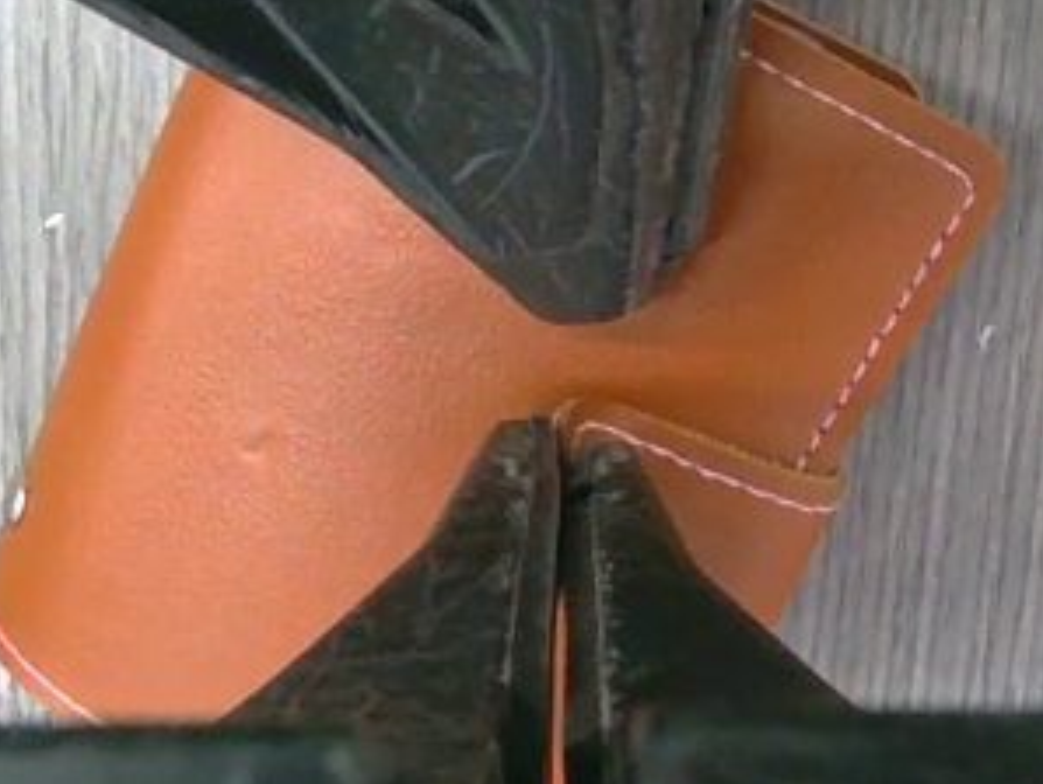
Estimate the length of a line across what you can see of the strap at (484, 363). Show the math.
Actual size: about 9.5 cm
Opposite edges: (47, 414), (934, 311)
Size in the image = sqrt((934 - 47)^2 + (414 - 311)^2) = 893 px
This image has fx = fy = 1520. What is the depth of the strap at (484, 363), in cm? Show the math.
Distance from the camera = focal length * actual size / size in the image = 1520 * 9.5 / 893 = 16.2 cm
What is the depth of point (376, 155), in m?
0.131
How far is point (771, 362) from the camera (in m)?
0.152
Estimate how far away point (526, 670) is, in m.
0.089
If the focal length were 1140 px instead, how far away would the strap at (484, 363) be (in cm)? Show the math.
Distance from the camera = focal length * actual size / size in the image = 1140 * 9.5 / 893 = 12.1 cm
